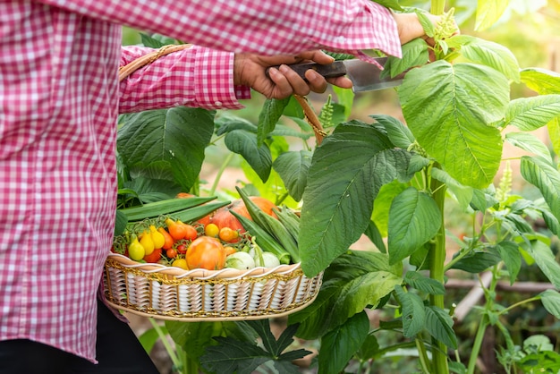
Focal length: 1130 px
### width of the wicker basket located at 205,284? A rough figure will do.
0.4 m

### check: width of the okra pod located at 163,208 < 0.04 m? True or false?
True

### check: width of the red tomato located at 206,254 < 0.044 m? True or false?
False

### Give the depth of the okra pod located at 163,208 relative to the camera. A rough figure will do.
2.0 m

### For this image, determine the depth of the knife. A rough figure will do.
1.8 m

